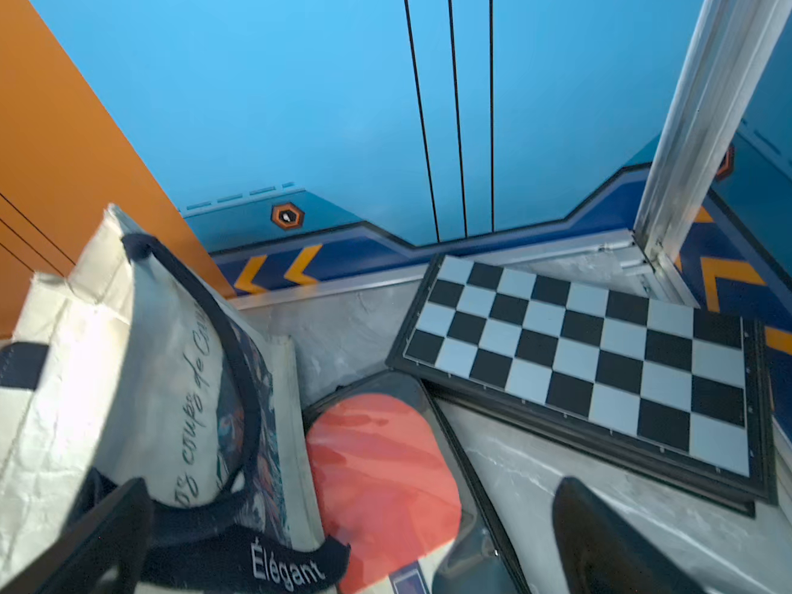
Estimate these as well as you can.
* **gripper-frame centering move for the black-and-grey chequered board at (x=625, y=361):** right by 26 cm and down by 16 cm
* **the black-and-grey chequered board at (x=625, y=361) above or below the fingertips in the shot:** above
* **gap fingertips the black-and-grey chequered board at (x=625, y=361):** 39 cm
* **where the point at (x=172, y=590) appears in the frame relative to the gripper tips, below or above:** below
